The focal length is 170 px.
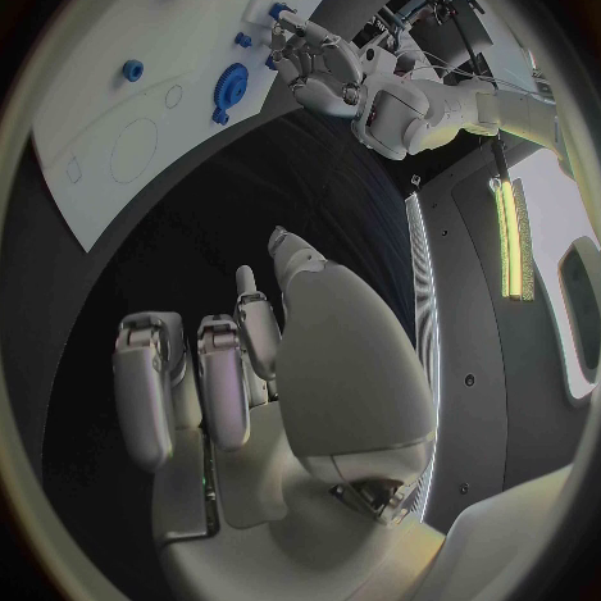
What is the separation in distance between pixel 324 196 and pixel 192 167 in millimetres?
953

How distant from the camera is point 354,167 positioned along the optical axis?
1.547m

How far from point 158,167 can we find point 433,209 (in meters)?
2.957

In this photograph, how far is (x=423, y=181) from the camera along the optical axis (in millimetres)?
2393

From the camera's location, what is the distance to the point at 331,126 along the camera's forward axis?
1548 mm

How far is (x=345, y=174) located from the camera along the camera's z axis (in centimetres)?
135.5

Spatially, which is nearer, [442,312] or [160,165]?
[160,165]

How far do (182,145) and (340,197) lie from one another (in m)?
1.197

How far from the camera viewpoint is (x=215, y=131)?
0.218m

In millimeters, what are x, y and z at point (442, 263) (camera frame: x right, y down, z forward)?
(1583, -326, 1535)

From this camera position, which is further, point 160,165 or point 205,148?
point 205,148

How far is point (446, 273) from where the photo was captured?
1446 millimetres

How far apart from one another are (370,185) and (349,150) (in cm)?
39.8

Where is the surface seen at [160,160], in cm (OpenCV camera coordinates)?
(-18.0, -14.5, 15.1)

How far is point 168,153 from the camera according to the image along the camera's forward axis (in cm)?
15.5

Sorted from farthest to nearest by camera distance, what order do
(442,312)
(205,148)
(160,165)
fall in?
(442,312) → (205,148) → (160,165)

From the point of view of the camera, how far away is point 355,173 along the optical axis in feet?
4.973

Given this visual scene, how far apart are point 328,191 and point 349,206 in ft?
0.731

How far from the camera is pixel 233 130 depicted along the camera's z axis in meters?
0.293

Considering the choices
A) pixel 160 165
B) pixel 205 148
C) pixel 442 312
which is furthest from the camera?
pixel 442 312

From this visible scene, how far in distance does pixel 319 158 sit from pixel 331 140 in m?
0.481

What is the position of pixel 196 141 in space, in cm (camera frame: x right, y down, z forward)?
(-15.9, -19.6, 19.4)
